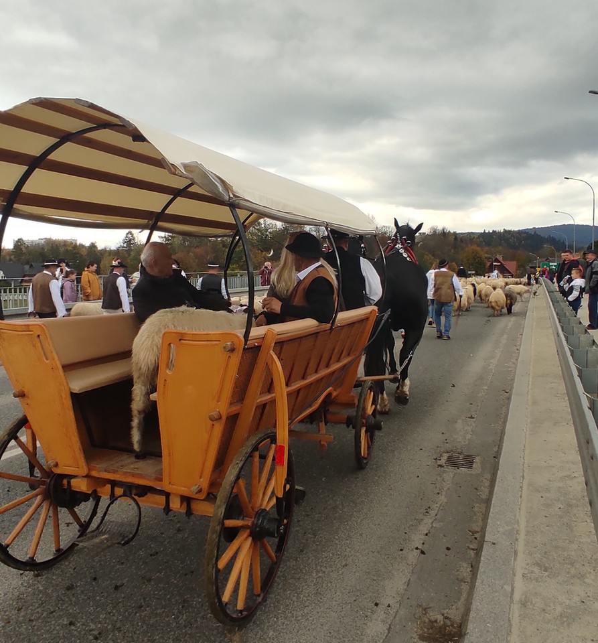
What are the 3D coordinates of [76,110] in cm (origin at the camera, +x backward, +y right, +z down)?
(-284, -119, -113)

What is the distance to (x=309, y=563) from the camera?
3.35 meters

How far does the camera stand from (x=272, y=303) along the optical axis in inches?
147

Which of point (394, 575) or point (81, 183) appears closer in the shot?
point (394, 575)

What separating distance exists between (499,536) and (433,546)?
0.46m

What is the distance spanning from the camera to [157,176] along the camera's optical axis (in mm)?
4195

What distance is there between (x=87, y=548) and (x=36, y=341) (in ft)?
5.32

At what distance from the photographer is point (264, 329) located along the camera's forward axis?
2828 mm

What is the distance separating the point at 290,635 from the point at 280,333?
155 centimetres

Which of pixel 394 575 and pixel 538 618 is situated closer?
pixel 538 618

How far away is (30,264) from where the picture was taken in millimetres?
20219

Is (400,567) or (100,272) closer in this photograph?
(400,567)

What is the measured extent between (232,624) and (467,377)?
6.83m

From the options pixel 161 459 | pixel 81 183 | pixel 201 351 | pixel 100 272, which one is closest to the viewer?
pixel 201 351

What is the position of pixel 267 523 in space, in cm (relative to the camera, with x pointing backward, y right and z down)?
(-277, -16, 105)

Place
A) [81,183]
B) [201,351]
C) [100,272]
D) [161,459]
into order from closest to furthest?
[201,351] < [161,459] < [81,183] < [100,272]

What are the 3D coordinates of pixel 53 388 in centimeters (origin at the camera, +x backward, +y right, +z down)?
(-277, -128, 35)

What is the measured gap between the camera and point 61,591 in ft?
9.90

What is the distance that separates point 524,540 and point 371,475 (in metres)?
1.68

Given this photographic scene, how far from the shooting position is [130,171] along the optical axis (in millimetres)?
4039

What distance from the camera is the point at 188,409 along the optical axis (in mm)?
2578

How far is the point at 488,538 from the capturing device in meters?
3.30

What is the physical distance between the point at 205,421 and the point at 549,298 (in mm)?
12676
